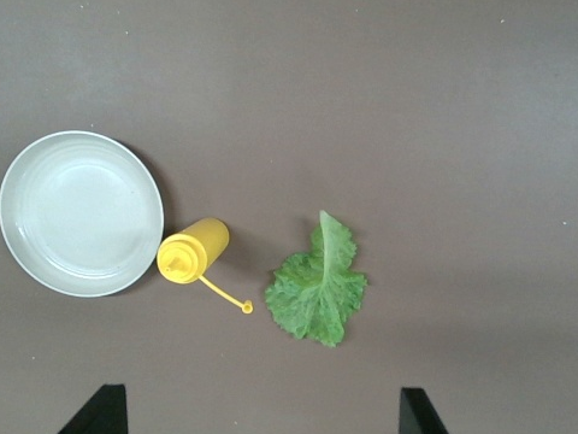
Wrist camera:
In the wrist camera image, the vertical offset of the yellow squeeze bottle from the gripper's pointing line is 1.0cm up.
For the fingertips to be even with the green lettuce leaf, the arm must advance 39.3cm.
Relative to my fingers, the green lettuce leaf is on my right.
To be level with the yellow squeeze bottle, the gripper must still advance 26.6cm.
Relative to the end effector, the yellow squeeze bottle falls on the left.
